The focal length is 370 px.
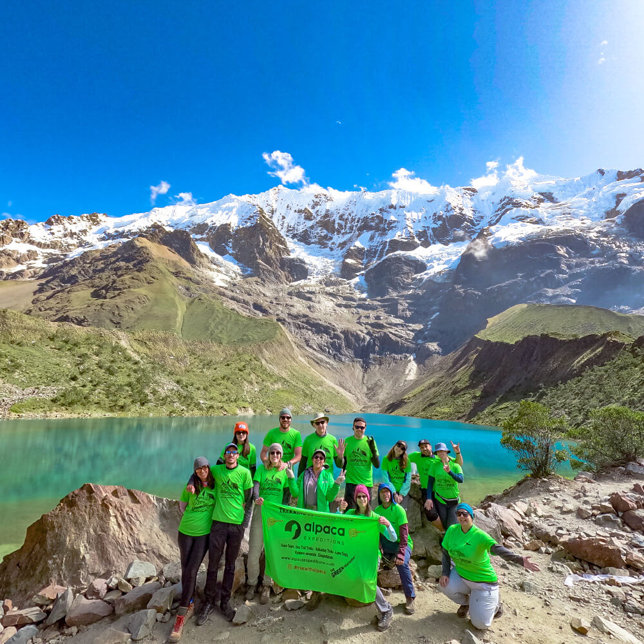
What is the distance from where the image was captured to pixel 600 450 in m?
21.6

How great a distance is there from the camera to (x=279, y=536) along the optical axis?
695cm

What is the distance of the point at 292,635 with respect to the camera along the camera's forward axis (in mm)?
5973

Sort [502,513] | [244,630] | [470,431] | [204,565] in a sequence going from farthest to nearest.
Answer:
[470,431], [502,513], [204,565], [244,630]

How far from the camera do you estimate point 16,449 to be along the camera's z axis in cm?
3044

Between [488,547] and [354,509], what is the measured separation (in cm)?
239

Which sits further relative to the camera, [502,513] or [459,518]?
[502,513]

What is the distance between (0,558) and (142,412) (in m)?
65.4

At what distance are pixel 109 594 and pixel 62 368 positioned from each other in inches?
2953

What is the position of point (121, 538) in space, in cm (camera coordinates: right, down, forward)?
(-474, 511, 871)

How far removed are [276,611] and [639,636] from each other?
6.11 metres

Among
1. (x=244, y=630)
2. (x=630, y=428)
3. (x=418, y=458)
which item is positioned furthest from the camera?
(x=630, y=428)

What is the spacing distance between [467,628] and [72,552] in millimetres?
8220

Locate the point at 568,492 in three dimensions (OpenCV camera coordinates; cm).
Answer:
(1072, 744, 1605)

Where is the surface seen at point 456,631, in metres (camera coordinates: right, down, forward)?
(2.23, 5.11, 6.09)

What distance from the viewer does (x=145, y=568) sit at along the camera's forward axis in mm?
7602

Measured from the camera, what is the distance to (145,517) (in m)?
9.48

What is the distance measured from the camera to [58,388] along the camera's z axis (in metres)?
62.2

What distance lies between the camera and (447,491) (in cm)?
873

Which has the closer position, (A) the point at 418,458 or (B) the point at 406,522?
(B) the point at 406,522

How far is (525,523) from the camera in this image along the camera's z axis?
39.4ft

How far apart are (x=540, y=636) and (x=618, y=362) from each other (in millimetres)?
79313

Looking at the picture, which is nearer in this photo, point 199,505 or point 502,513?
point 199,505
